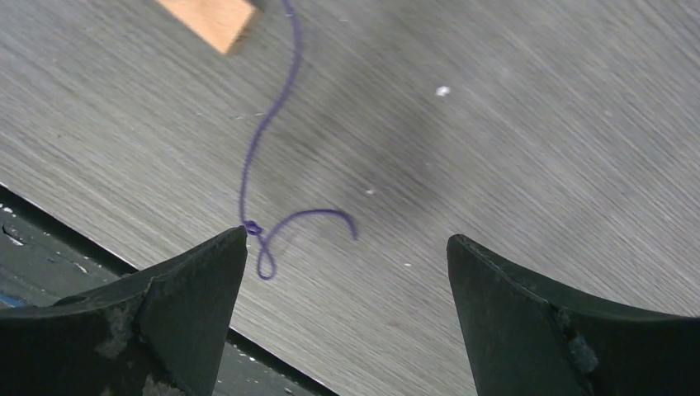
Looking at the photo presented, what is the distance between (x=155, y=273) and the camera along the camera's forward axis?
95 millimetres

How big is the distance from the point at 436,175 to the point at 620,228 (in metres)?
0.11

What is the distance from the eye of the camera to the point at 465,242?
12.9cm

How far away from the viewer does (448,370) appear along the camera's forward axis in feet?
0.76

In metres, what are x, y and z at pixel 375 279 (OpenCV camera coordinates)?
(0.014, 0.047, 0.210)

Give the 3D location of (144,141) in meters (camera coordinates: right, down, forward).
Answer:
(-0.110, -0.031, 0.188)

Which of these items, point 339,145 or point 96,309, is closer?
point 96,309

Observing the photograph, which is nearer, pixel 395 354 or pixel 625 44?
pixel 625 44

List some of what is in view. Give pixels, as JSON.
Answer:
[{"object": "thin purple wire", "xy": [247, 165]}]

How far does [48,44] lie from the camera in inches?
6.82

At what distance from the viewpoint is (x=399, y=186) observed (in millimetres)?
190

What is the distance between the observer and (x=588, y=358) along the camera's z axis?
0.06 meters

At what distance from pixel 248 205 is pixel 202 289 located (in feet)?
0.31

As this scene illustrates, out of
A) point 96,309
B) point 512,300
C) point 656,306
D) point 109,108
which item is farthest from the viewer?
point 656,306

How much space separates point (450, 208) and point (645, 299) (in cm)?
13.1

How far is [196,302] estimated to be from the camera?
4.02 inches

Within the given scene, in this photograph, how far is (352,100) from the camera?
0.577ft

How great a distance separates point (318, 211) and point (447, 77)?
0.313ft
